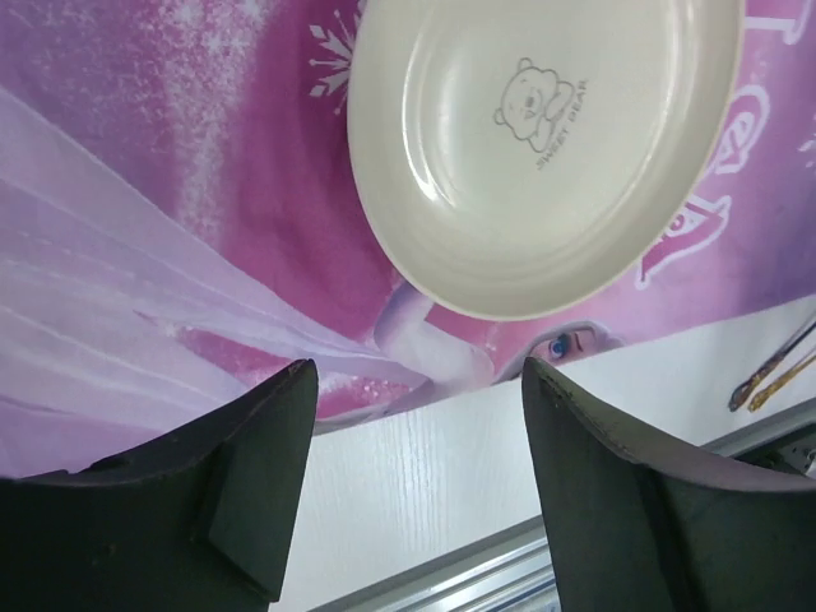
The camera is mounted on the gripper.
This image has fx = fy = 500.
In this image, the plate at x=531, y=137 sits on the gripper's right.
Ignoring sideways offset, the plate is ahead of the fingertips along the tool axis by 132 millimetres.
